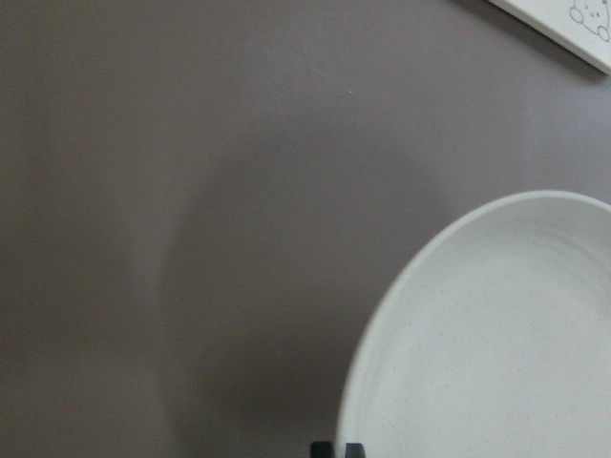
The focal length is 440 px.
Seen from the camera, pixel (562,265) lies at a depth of 0.209 meters.
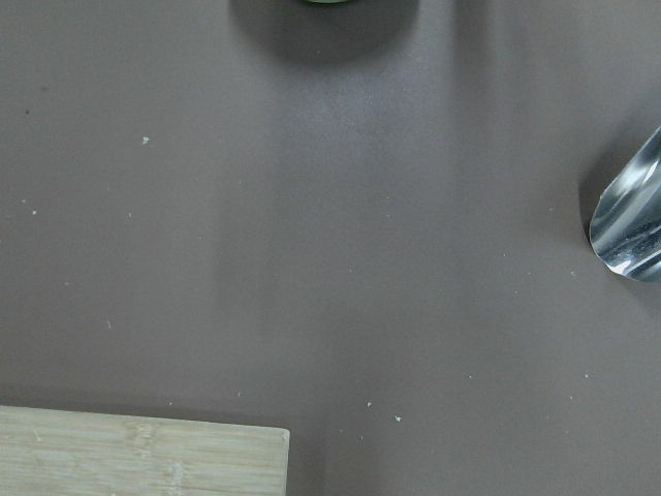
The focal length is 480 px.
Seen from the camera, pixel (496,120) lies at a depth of 0.325 meters.
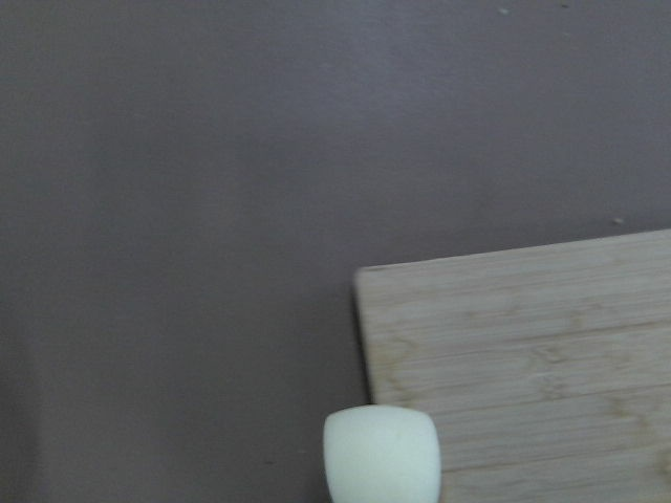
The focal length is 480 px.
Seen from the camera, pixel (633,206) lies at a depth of 0.231 meters.
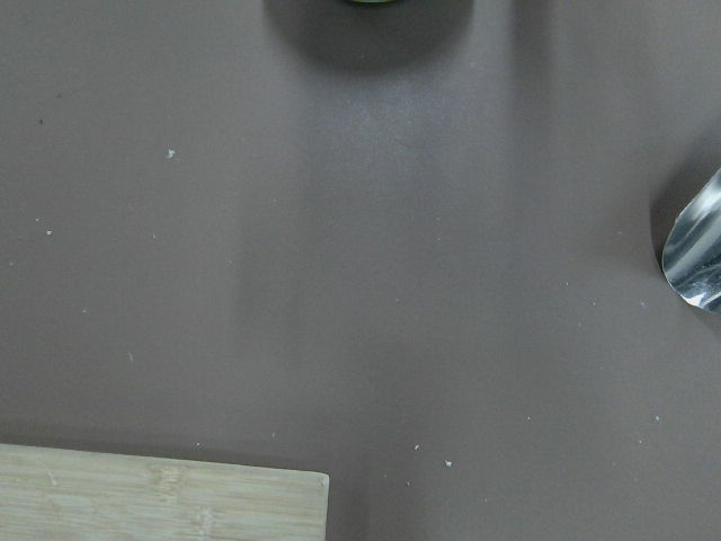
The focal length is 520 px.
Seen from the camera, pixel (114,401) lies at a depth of 0.306 meters.
